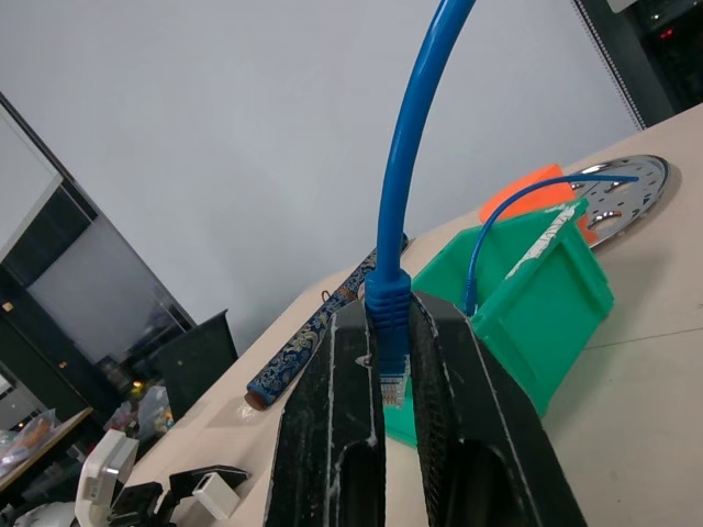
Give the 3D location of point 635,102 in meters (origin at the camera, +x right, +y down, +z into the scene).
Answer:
(0.404, -0.225, 0.598)

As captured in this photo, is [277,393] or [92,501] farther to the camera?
[277,393]

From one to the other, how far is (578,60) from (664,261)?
456mm

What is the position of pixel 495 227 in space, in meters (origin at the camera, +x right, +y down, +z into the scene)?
(0.119, -0.028, 0.344)

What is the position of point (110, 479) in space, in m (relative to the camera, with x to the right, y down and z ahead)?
(-0.175, 0.160, 0.317)

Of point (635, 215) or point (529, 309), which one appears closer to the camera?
point (529, 309)

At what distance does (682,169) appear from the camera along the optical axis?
367 mm

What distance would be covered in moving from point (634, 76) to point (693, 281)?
47.1 centimetres

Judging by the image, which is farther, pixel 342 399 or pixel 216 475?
pixel 216 475

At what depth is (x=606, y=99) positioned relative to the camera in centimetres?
61.8

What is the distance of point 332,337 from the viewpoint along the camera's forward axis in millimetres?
77

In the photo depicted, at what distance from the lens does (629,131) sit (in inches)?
24.36

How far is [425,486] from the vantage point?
0.07 m

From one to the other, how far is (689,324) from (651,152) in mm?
286

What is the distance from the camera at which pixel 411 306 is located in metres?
0.09

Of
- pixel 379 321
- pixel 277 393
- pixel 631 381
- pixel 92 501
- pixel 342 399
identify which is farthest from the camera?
pixel 277 393

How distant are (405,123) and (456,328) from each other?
0.121ft

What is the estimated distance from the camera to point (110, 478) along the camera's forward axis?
31.7cm

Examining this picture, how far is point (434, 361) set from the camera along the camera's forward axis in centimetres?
6.9

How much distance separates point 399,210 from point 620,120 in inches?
27.13

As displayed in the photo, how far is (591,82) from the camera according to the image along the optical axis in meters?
0.62

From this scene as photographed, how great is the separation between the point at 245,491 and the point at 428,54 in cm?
40.7

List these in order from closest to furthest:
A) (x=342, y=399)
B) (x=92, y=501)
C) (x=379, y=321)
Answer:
1. (x=342, y=399)
2. (x=379, y=321)
3. (x=92, y=501)
